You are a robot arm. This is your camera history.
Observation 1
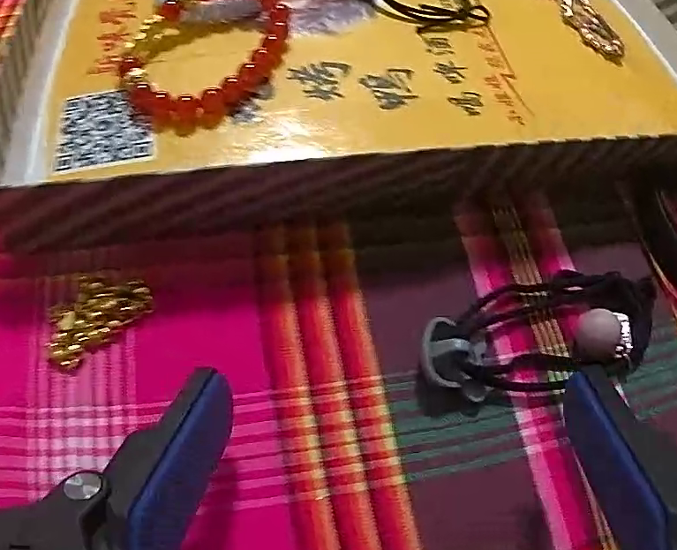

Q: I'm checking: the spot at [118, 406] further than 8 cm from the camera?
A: yes
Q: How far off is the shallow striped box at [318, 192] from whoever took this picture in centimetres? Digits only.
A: 15.8
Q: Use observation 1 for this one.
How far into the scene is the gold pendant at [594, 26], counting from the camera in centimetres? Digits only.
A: 24.7
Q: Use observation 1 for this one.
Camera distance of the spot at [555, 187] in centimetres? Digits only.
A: 18.8
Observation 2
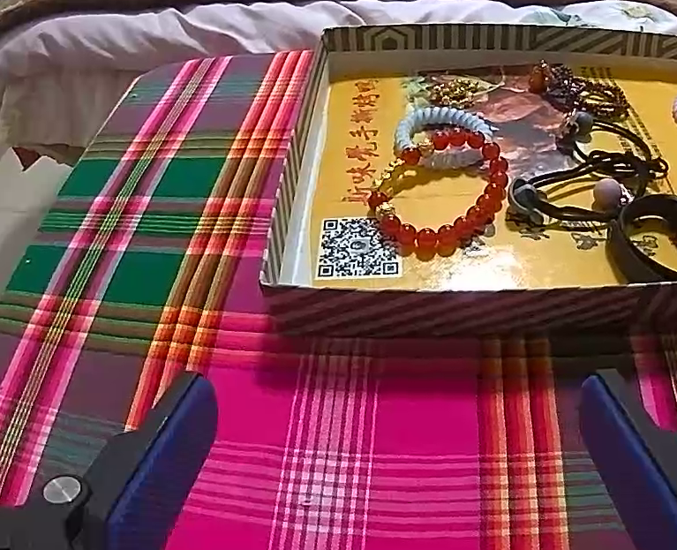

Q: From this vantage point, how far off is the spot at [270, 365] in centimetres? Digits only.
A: 22.3
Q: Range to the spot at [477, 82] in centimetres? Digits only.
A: 34.2
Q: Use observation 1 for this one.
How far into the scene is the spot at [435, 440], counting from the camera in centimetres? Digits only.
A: 14.5
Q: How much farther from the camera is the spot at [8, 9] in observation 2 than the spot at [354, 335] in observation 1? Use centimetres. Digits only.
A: 42.0
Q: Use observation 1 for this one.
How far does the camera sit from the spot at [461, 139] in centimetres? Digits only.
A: 19.5
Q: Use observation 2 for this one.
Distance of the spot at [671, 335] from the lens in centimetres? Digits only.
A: 20.4
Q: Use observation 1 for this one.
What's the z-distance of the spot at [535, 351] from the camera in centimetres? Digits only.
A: 16.0
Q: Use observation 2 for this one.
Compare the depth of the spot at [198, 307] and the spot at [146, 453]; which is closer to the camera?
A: spot at [146, 453]
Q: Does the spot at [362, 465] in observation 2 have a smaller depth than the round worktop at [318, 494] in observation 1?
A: no
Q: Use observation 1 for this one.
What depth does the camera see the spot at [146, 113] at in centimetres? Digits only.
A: 18.5
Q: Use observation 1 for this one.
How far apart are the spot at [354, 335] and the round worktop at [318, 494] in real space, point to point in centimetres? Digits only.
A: 4.7
